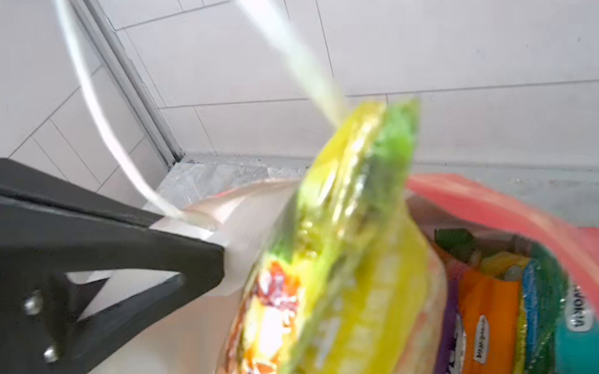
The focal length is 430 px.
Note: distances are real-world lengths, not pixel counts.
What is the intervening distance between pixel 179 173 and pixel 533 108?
19.60 inches

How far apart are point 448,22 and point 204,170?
39.8cm

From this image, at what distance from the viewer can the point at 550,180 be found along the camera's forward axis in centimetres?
47.3

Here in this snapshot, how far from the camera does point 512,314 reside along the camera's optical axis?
200 millimetres

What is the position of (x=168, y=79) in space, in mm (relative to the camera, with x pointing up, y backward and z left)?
(149, -693, 208)

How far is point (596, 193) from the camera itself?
0.440 meters

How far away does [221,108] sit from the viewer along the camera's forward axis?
0.682 meters

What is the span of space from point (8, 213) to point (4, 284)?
2.0cm

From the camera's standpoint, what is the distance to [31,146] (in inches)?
23.93

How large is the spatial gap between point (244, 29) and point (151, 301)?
0.481m

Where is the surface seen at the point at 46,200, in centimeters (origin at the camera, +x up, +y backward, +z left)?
(-0.4, -13.2, 8.2)

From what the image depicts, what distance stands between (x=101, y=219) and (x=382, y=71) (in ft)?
1.406

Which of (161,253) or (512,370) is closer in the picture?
(161,253)

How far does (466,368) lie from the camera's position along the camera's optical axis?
0.208 meters

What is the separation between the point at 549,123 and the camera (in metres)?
0.477

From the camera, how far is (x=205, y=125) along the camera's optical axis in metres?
0.722

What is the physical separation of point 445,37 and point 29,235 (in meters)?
0.433

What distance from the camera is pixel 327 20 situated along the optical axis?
51.7cm

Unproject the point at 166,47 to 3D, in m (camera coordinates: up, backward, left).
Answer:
(0.181, -0.654, 0.197)
